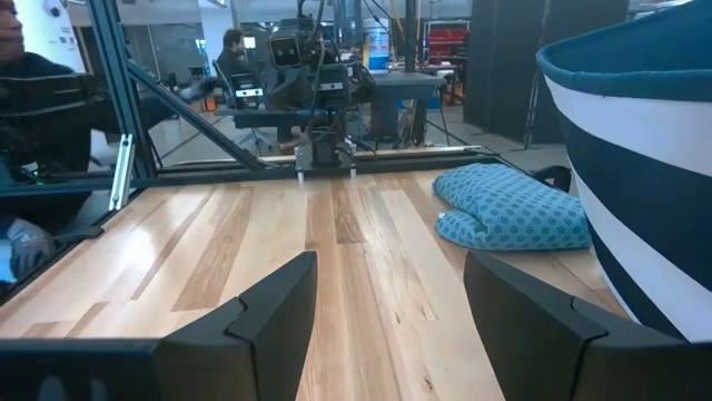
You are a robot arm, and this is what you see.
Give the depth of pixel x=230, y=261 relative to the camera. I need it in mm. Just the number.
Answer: 460
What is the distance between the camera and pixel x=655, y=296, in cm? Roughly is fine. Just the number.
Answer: 22
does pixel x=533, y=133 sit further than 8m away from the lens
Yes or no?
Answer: No.
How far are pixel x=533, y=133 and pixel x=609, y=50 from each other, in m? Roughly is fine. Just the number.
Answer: 4.03
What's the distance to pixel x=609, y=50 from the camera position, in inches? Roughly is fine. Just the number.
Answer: 13
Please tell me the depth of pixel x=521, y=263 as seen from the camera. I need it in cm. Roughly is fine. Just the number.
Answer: 43
